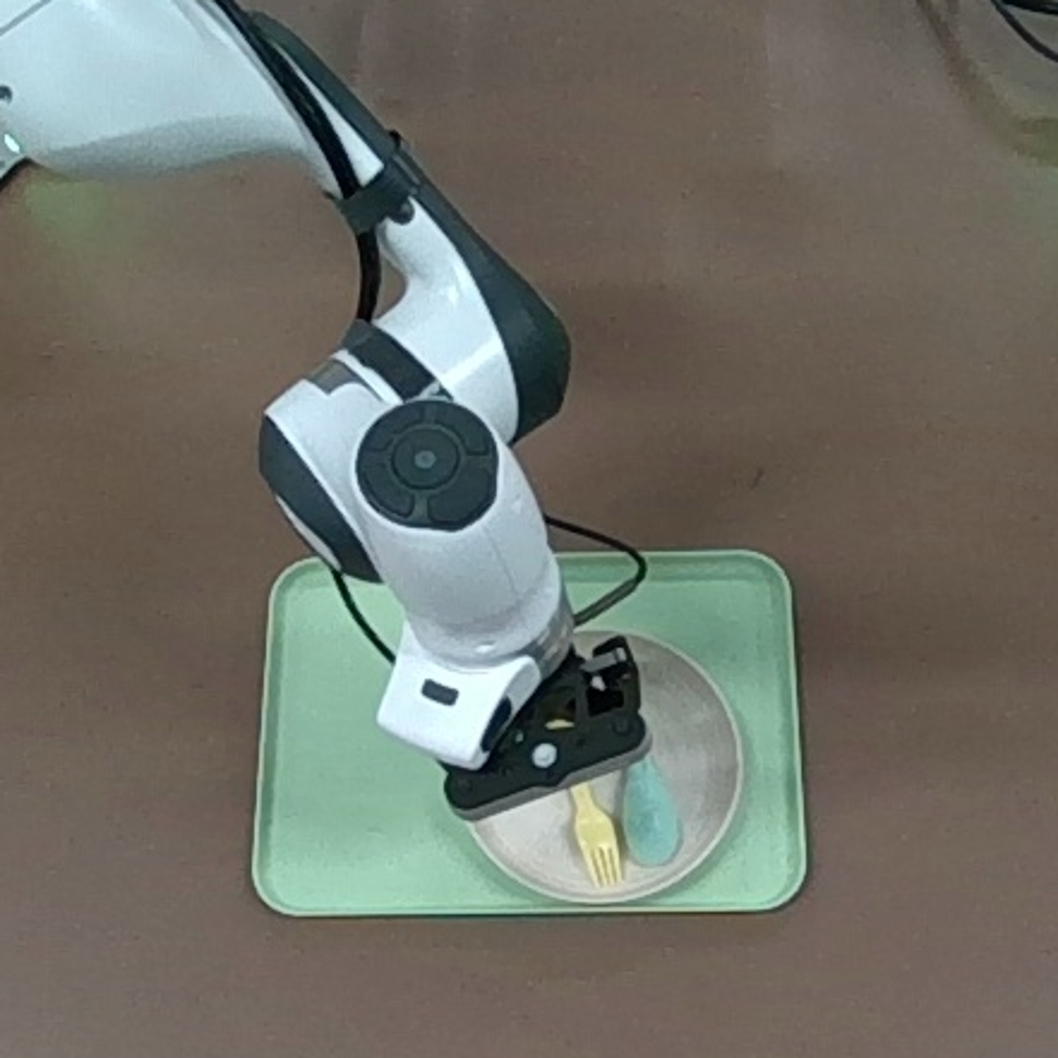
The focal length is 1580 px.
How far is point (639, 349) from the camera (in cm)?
124.3
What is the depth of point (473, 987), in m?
1.075
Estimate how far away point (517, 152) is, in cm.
130.8
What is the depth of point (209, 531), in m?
1.200
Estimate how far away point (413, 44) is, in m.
1.343
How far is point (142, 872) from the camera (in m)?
1.107
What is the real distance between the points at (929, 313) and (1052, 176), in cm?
17.7
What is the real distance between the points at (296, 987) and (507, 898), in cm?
15.5
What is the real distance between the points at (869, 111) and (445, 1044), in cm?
84.0
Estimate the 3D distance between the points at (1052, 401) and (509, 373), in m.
0.565
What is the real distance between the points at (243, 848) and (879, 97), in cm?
81.4
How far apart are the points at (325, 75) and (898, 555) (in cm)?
58.4
